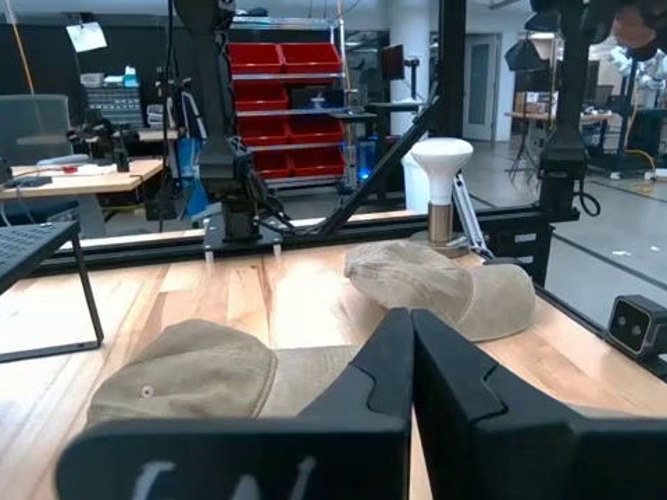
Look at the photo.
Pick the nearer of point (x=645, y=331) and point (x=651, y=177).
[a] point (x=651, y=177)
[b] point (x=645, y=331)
b

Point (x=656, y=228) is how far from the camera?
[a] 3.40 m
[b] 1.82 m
a

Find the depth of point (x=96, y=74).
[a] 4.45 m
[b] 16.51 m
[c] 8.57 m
a

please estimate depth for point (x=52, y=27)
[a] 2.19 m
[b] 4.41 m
b

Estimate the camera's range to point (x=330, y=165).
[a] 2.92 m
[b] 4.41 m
b

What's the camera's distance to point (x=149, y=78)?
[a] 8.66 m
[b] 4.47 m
b

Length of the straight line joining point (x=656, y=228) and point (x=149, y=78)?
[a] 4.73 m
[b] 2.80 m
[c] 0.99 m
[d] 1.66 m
a

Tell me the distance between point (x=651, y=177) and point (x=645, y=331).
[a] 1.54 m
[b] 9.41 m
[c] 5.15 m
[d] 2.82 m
c

